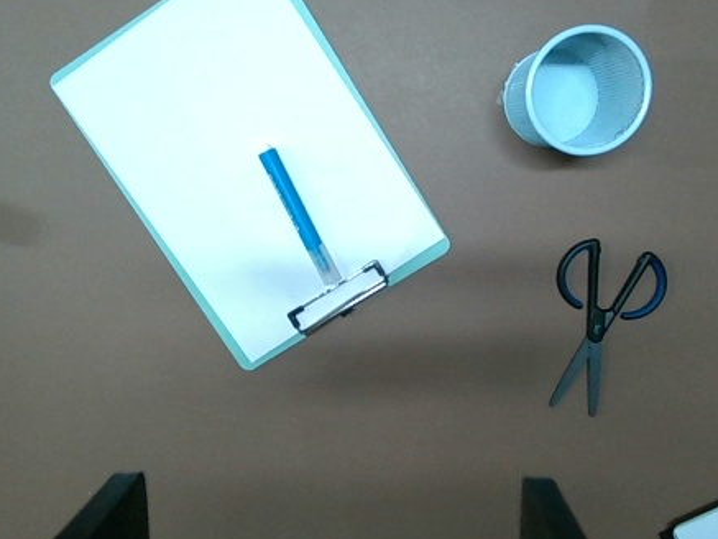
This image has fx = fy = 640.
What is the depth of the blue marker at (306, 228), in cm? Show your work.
True size ≈ 13.0 cm
Opposite edges: (266, 151), (335, 284)
Size in the image = sqrt((335 - 266)^2 + (284 - 151)^2) = 150 px
Depth = focal length * true size / size in the image = 640 * 13.0 / 150 = 55.5 cm
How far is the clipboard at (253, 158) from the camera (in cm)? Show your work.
True size ≈ 22.2 cm
Opposite edges: (148, 229), (357, 90)
Size in the image = sqrt((357 - 148)^2 + (229 - 90)^2) = 251 px
Depth = focal length * true size / size in the image = 640 * 22.2 / 251 = 56.6 cm
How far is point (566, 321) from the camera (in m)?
0.58
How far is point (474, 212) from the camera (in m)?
0.56
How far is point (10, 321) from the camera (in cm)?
58.2
